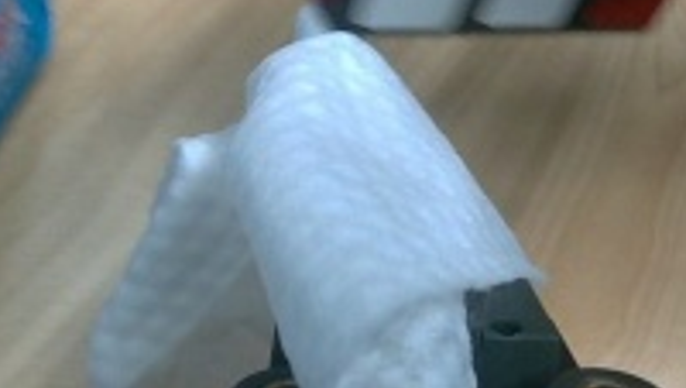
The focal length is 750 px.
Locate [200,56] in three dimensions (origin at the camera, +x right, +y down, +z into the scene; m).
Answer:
(-0.040, -0.038, 0.212)

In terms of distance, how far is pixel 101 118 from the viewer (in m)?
0.190

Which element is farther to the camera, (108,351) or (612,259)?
(612,259)

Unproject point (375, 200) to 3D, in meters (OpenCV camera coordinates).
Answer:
(0.004, 0.001, 0.082)

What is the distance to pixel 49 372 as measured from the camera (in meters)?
0.146

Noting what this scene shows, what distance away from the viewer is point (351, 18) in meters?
0.095

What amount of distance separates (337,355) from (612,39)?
215mm

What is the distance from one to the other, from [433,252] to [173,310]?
1.68 inches

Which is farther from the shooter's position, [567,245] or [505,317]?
[567,245]

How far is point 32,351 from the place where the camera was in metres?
0.148

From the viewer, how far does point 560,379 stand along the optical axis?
73 millimetres

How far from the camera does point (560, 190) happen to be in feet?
0.674

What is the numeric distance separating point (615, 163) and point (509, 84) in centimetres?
3.9

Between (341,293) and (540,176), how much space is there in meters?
0.145

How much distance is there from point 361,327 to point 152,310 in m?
0.044

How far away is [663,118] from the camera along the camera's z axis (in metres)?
0.234

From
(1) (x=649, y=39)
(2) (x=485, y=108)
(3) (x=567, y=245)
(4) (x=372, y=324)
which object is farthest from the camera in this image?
(1) (x=649, y=39)

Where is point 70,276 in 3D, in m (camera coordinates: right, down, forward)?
(-0.059, 0.018, 0.160)

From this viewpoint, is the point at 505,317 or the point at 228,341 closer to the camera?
the point at 505,317

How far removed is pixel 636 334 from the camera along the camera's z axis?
0.590ft

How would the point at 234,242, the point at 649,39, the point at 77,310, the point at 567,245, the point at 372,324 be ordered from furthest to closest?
the point at 649,39 > the point at 567,245 > the point at 77,310 > the point at 234,242 > the point at 372,324

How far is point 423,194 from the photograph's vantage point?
86 millimetres

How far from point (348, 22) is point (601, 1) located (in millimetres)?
40
